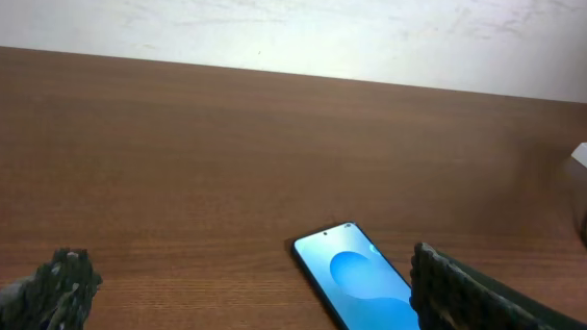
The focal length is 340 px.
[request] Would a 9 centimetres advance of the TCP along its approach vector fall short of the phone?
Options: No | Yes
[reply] Yes
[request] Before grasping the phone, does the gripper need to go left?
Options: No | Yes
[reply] No
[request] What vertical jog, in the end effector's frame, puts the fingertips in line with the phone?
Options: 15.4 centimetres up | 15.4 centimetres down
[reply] 15.4 centimetres down
